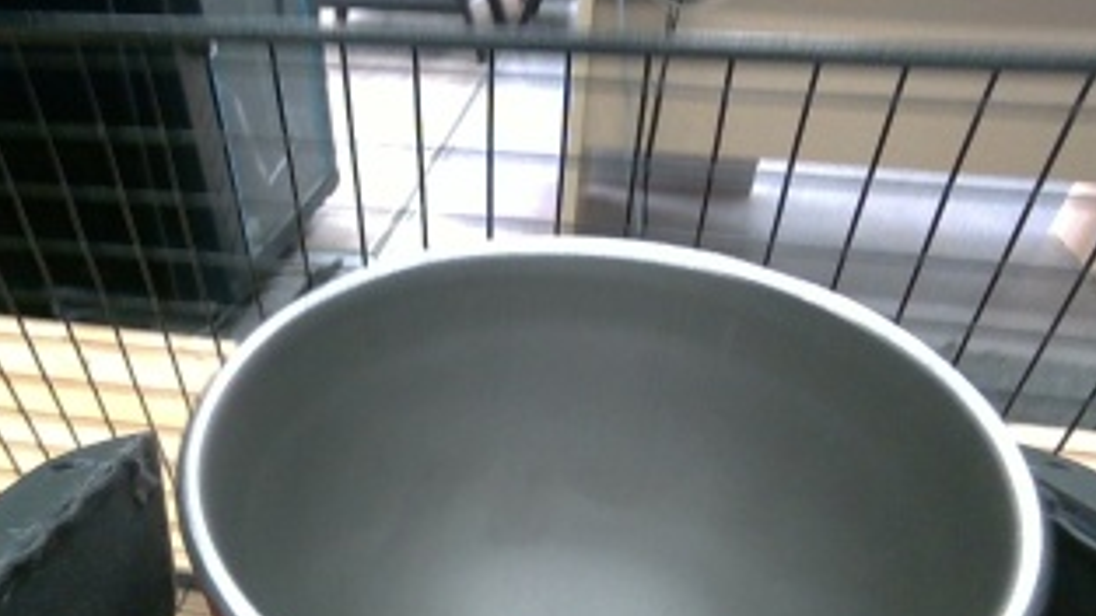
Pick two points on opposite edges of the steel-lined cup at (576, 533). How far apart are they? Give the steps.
True span ≈ 7.0 cm
Endpoints: (183, 533), (1045, 533)
Span in pixels = 1045 - 183 = 862 px
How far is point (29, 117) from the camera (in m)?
1.157
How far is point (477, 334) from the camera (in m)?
0.117
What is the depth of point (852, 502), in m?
0.101
